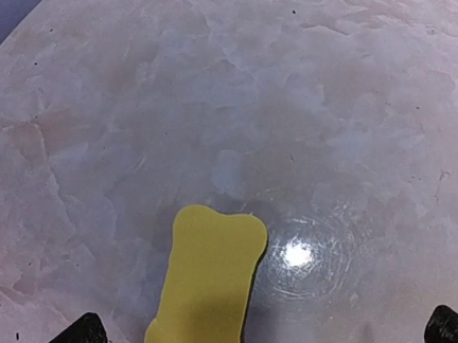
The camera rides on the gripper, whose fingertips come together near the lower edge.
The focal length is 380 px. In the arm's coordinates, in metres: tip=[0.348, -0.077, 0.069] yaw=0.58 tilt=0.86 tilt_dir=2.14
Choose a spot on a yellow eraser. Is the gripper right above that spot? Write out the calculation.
Yellow eraser: at (194, 331)
Spot straight below the gripper: (263, 322)
Offset right in the image ≈ -0.027 m
Offset up in the image ≈ -0.004 m
Image right, in the arm's axes = (cos(yaw), sin(yaw)) = (cos(0.58), sin(0.58)) = (0.836, 0.548)
Image up, in the arm's axes = (-sin(yaw), cos(yaw)) = (-0.548, 0.836)
Move = offset right · image right + offset up · image up = -0.027 · (0.836, 0.548) + (-0.004) · (-0.548, 0.836) = (-0.020, -0.018) m
New position = tip + move = (0.348, -0.077) + (-0.020, -0.018) = (0.328, -0.095) m
Distance to move = √((-0.020)² + (-0.018)²) = 0.027 m
Lined up (within 0.02 m)? 0.027 ≥ 0.02, so no
